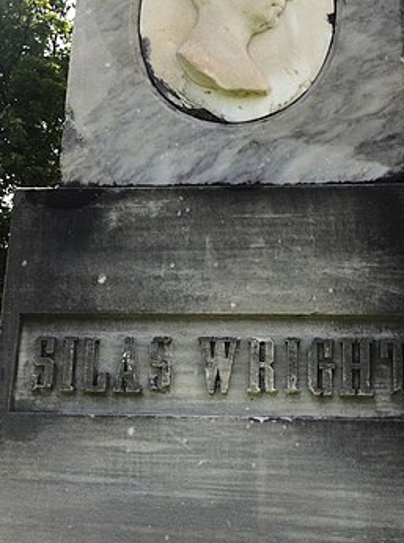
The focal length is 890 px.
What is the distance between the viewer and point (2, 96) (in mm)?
13886

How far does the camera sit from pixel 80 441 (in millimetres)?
3002

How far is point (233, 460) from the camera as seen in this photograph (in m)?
2.89

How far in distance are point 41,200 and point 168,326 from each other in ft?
2.27

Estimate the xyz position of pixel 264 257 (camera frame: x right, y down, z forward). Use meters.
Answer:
(0.22, -0.05, 3.14)

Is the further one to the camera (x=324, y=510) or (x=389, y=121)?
(x=389, y=121)

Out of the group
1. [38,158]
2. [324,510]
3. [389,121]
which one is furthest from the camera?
[38,158]

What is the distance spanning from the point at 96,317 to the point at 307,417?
0.83m

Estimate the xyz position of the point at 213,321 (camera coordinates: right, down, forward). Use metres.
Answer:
(0.04, 0.18, 3.11)

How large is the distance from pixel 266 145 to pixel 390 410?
1.11 m

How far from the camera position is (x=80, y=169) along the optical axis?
3453 millimetres

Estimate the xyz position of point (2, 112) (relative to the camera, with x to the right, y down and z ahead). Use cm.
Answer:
(-295, -235, 1346)

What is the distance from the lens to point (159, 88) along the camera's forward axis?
353cm

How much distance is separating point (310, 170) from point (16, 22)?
11.3 meters

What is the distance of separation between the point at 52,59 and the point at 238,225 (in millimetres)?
11322

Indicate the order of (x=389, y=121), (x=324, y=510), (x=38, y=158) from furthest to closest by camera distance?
(x=38, y=158) → (x=389, y=121) → (x=324, y=510)

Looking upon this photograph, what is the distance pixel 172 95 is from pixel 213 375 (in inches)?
45.9

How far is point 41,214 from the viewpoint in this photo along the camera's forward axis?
3321mm

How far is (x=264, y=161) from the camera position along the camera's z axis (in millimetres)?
3369

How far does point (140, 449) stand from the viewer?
2959mm

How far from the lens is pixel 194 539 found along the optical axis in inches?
111

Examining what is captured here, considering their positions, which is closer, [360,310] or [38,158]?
[360,310]
